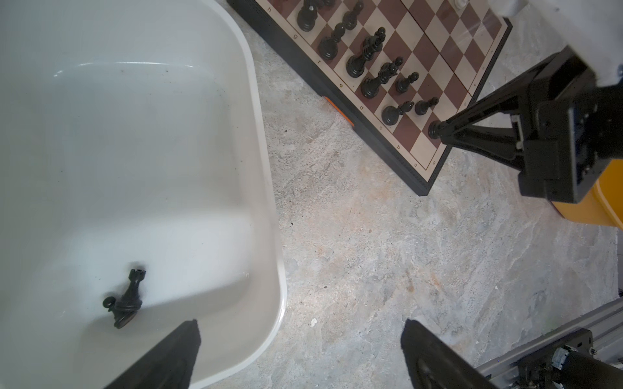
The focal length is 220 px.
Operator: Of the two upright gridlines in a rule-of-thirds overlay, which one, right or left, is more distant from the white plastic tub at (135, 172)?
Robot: right
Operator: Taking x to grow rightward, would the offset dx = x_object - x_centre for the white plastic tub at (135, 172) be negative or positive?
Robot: negative
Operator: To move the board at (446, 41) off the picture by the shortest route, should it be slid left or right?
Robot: right
